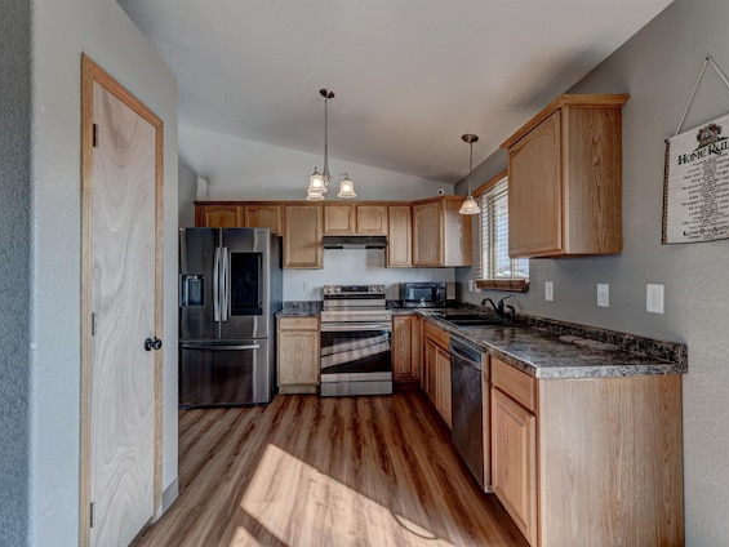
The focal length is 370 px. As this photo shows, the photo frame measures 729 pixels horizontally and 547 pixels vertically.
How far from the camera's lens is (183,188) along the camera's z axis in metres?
4.13

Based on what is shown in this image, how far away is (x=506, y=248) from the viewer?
128 inches

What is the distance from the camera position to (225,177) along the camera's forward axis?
4503 mm

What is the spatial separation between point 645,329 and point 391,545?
1540 mm

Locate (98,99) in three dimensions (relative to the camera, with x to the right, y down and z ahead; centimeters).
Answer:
(-104, -68, 144)

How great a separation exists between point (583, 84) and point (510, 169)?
587mm

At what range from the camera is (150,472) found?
1.85m

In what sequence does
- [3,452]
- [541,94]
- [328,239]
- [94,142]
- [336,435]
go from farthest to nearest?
[328,239] > [336,435] > [541,94] > [94,142] > [3,452]

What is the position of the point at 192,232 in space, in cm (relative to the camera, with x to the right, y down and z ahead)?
(-165, -39, 355)

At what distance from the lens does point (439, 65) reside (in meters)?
2.16

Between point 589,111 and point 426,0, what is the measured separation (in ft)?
3.09

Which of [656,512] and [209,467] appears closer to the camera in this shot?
[656,512]

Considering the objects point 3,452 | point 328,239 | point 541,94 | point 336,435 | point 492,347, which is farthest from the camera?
point 328,239

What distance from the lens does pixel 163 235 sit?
1.97 metres

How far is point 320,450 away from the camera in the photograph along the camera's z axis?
2.64 meters

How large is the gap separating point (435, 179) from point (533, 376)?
11.3 ft

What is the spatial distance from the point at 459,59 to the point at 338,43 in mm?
700

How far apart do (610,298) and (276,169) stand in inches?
149

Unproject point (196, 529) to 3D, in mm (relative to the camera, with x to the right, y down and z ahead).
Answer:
(-838, 1280, 1842)

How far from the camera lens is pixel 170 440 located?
209cm

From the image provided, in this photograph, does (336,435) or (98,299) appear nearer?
(98,299)

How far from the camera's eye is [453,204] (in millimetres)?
4013

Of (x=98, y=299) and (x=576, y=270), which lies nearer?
(x=98, y=299)
